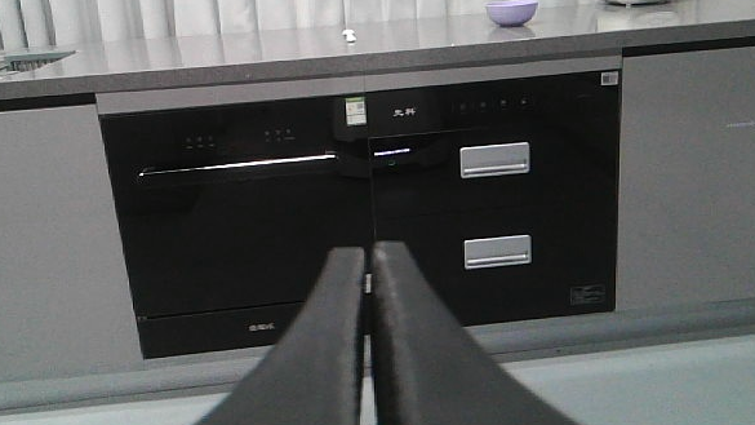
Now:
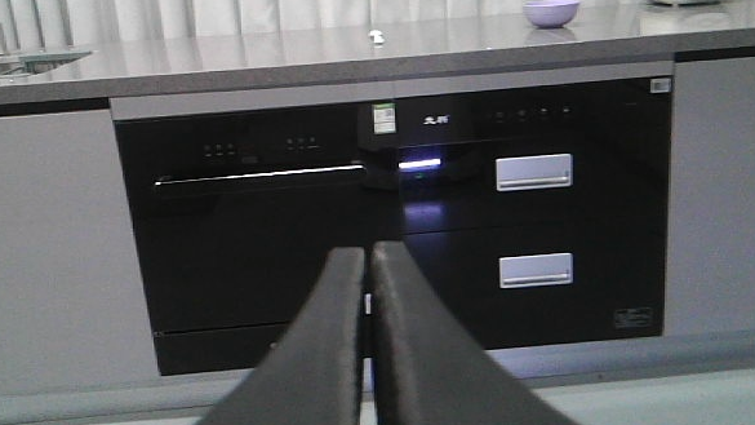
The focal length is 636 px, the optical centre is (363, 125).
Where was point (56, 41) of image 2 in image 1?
[39, 41]
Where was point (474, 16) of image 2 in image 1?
[442, 15]
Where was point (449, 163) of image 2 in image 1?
[418, 152]
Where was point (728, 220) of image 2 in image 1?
[674, 203]
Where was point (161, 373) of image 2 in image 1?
[145, 357]
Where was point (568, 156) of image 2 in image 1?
[526, 145]
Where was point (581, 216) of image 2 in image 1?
[539, 201]
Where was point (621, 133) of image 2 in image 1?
[574, 123]
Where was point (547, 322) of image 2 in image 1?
[510, 300]
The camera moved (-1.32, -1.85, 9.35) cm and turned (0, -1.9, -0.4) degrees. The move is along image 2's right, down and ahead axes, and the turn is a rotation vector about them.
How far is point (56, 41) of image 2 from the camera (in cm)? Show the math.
In image 1: (39, 41)
Lens distortion: small
With the camera's turn undone = (39, 41) rotated by (0, 1.9, 0.4) degrees = (66, 40)
Disparity in x = 66 - 56 = 10 px
Pixels from centre = 66 - 363 = -297 px
Depth = (focal length · move right - pixels from centre · move ahead) / disparity = (636 · (-1.32) - (-297) · 9.35) / 10 = (-839.52 - (-2776.95)) / 10 = 1937.43 / 10 = 193.7 cm
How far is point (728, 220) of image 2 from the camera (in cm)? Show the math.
In image 1: (674, 203)
Lens distortion: small
With the camera's turn undone = (674, 203) rotated by (0, 1.9, 0.4) degrees = (700, 207)
Disparity in x = 700 - 728 = -28 px
Pixels from centre = 700 - 363 = 337 px
Depth = (focal length · move right - pixels from centre · move ahead) / disparity = (636 · (-1.32) - 337 · 9.35) / (-28) = (-839.52 - 3150.95) / (-28) = -3990.47 / (-28) = 142.5 cm
